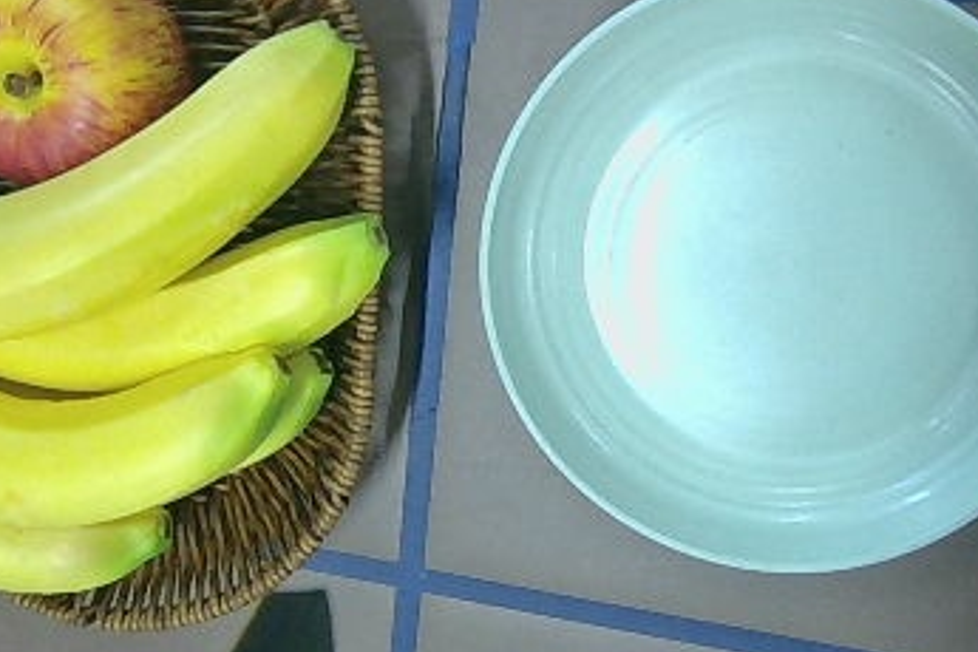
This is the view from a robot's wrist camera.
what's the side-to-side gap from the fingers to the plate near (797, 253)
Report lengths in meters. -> About 0.035 meters right, I think.
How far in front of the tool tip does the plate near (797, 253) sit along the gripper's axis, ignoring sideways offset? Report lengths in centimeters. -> About 28.0 centimeters, forward only.
